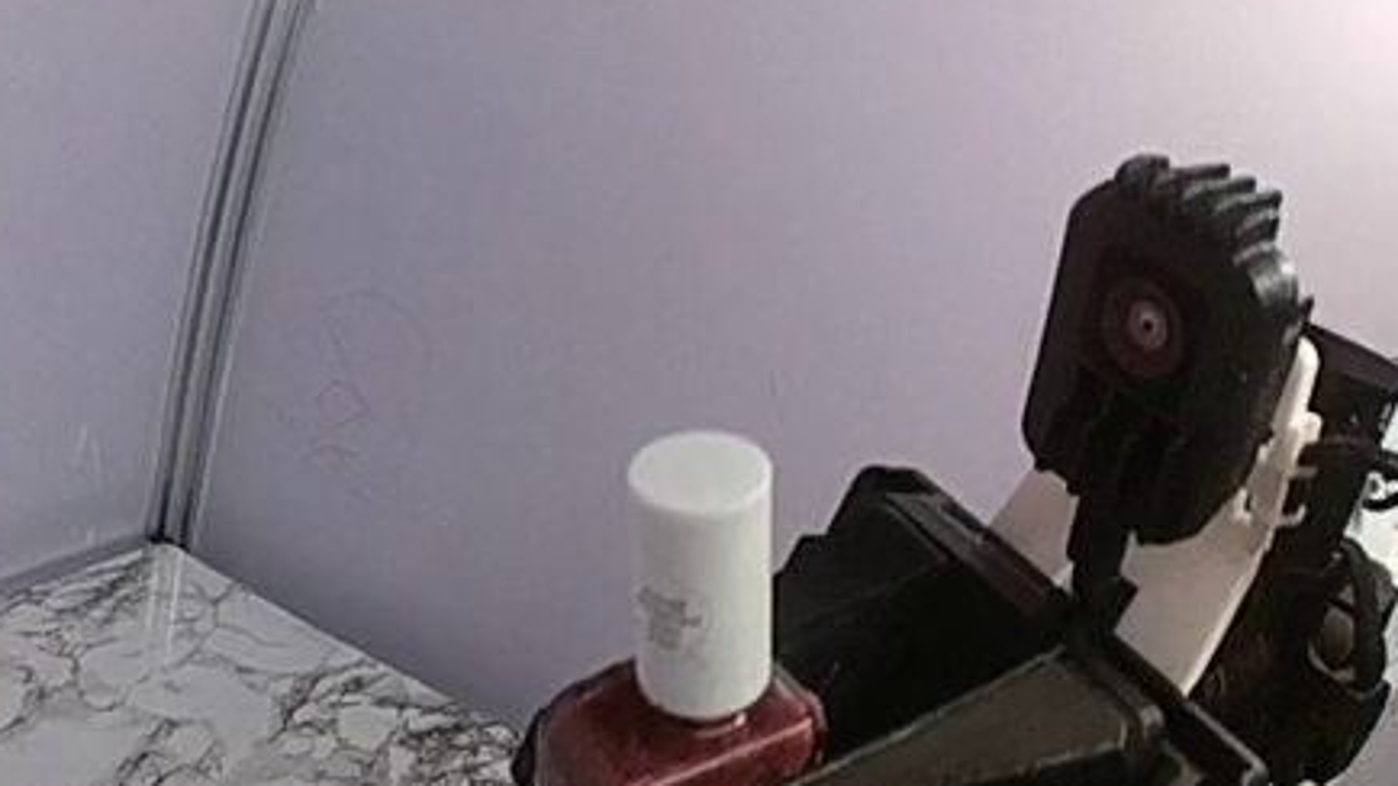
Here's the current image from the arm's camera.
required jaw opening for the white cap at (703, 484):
1.5 cm
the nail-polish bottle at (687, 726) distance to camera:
12.9 cm
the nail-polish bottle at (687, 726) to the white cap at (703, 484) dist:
3.4 cm
